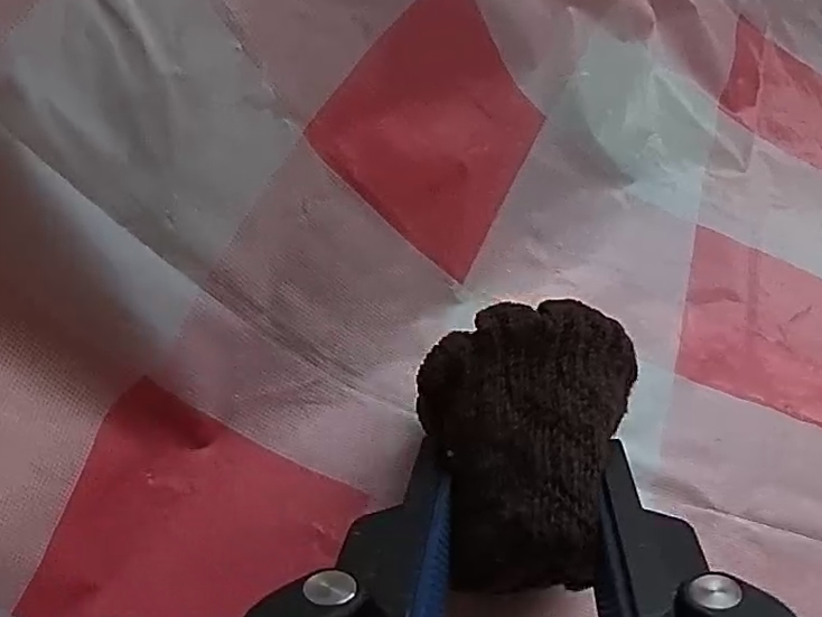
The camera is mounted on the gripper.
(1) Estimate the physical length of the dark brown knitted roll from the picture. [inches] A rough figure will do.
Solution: about 2in
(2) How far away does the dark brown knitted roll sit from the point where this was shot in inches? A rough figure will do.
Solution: about 4in
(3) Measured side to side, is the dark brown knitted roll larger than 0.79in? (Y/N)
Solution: Y
